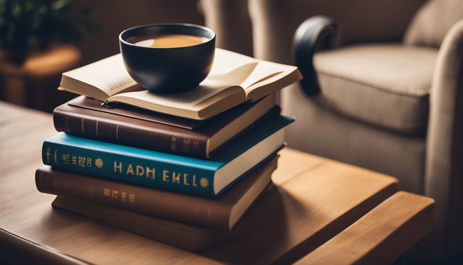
What's the biggest dimension of the open book @ (189, 104)? Measure in cm. Return JSON.
Answer: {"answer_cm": 29.6}
Depth to the dark maroon hardcover book @ (158, 126), please. Measure in cm. Return JSON.
Answer: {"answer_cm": 77.4}
Checking: how far is the brown leather book @ (161, 198) from the dark maroon hardcover book @ (158, 126)? Measure in cm. Return JSON.
Answer: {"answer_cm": 8.3}
Please tell me how long the brown leather book @ (161, 198) is. Measure in cm. Return JSON.
Answer: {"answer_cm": 25.1}
